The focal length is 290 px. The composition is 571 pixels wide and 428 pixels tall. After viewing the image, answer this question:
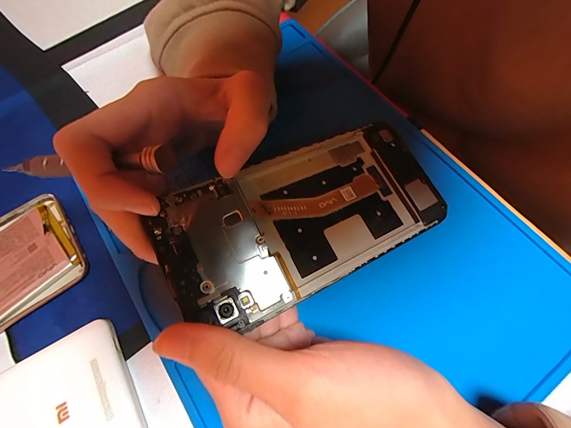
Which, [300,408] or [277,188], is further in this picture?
[277,188]

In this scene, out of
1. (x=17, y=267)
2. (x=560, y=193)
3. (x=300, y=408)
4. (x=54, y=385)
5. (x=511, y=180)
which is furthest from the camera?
(x=511, y=180)

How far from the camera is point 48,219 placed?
0.648 ft

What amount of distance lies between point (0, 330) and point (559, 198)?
1.340ft

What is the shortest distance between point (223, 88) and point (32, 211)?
0.543 feet

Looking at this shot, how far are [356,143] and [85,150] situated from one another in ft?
0.444

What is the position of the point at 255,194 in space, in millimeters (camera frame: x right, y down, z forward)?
(-15, -10, 147)

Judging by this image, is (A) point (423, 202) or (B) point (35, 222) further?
(B) point (35, 222)

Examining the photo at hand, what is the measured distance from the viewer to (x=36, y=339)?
174 mm

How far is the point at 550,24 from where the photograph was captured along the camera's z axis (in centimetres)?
18.3

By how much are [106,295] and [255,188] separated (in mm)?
122

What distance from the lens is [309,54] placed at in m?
0.254

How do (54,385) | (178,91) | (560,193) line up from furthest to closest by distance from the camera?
(560,193)
(54,385)
(178,91)

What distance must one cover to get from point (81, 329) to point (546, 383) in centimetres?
26.0

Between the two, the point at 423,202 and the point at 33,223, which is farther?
the point at 33,223

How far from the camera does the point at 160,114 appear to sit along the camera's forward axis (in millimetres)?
127

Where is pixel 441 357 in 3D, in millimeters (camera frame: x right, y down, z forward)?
(91, 84, 169)

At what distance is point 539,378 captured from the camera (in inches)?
6.10

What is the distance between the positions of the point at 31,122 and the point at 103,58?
8.3 centimetres

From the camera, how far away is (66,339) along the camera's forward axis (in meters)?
0.168

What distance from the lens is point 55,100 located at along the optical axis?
25.3cm

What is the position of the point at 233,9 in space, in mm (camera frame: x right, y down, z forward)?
(-34, -136, 193)

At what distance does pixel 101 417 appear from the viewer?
151mm
